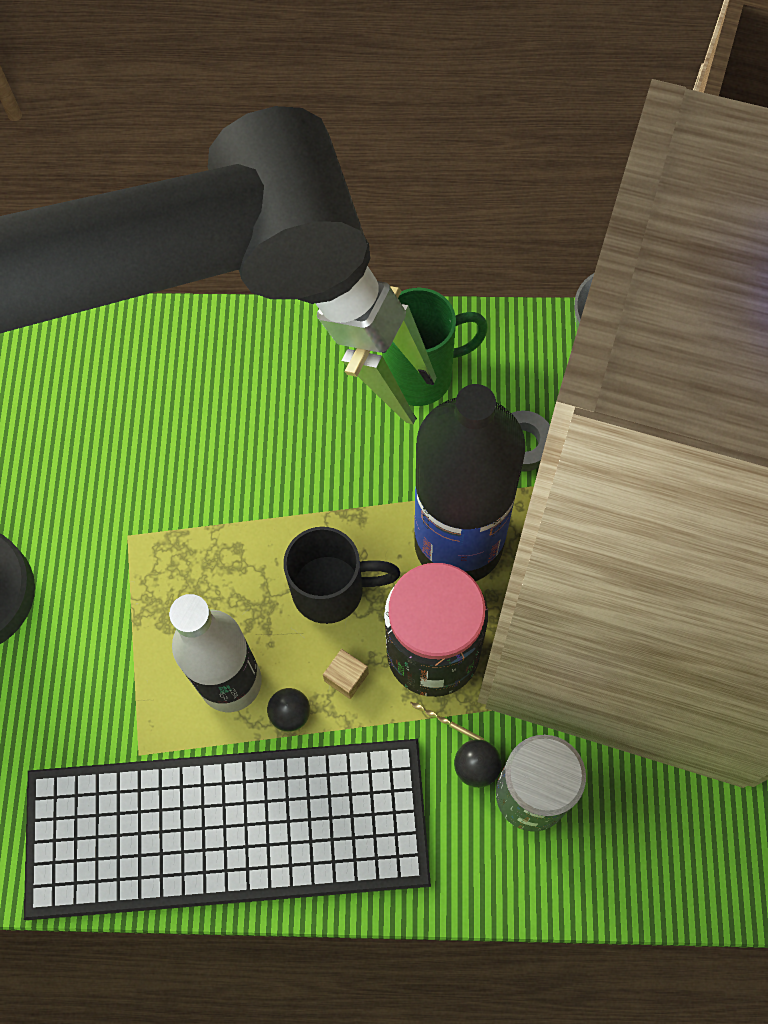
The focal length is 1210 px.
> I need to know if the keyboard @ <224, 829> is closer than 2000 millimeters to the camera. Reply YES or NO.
YES
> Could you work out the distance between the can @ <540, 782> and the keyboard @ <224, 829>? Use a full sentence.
The actual distance between the can @ <540, 782> and the keyboard @ <224, 829> is close to 294 millimeters.
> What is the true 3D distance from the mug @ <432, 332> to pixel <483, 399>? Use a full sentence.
The distance of the mug @ <432, 332> from pixel <483, 399> is about 346 millimeters.
